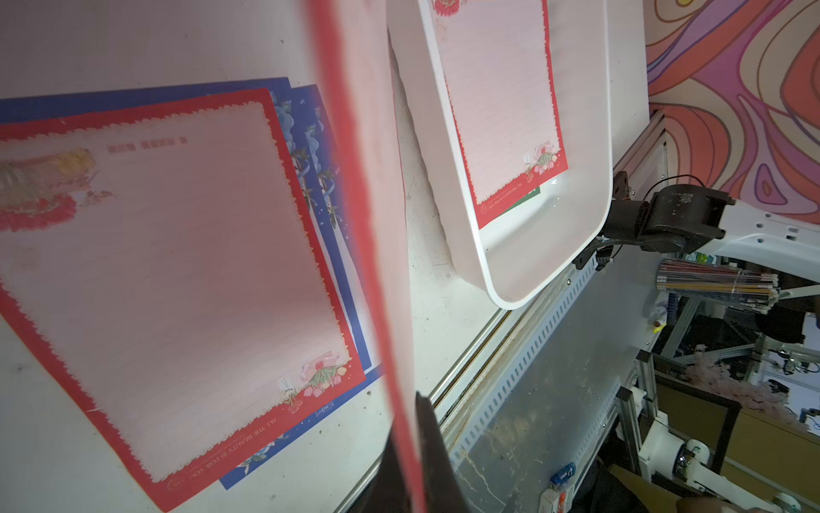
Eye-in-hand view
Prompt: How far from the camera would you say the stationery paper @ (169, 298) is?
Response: Around 191 mm.

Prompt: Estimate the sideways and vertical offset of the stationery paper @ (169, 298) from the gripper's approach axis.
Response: Left 162 mm / down 24 mm.

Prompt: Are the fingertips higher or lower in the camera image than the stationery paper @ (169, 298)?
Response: Lower.

